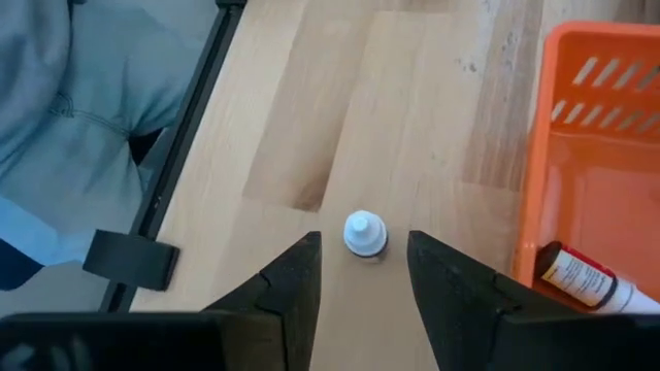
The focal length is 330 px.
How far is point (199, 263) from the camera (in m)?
0.18
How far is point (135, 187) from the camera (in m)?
0.54
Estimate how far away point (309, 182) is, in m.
0.18
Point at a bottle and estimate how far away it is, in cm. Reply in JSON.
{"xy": [363, 234], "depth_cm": 12.6}
